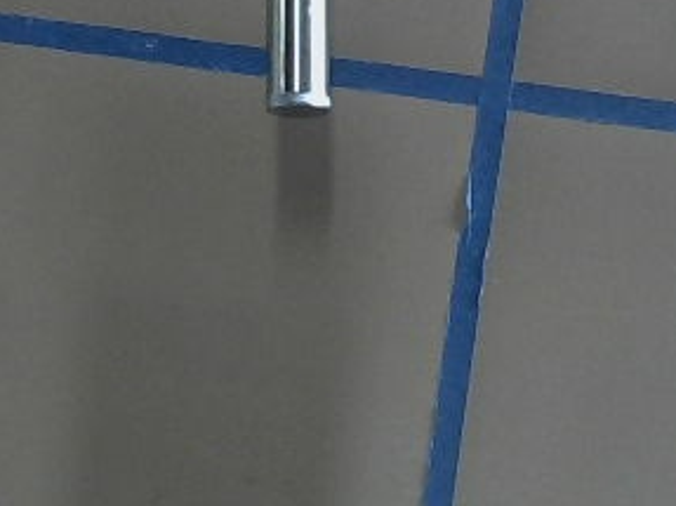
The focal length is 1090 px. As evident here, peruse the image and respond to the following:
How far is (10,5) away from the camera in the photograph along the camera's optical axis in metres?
0.372

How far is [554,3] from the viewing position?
0.354 meters

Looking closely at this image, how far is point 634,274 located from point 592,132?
0.048 metres

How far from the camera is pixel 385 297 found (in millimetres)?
364

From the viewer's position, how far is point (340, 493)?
1.209ft

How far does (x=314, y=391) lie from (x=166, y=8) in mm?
139

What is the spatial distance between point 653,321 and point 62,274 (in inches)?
7.76

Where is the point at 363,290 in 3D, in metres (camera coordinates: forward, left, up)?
(0.365, -0.009, -0.012)

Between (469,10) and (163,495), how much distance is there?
191 mm

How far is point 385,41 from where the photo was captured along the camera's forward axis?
360 millimetres

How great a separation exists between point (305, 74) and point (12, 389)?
15.5 cm

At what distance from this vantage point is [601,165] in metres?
0.355

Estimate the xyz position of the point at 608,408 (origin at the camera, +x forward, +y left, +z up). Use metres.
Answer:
(0.359, -0.088, -0.050)

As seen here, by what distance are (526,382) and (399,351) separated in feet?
0.140

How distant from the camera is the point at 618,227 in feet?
1.167

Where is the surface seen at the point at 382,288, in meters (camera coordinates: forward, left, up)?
(0.364, -0.015, -0.012)

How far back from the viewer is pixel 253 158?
0.366 metres

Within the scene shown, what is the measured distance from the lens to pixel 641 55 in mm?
352
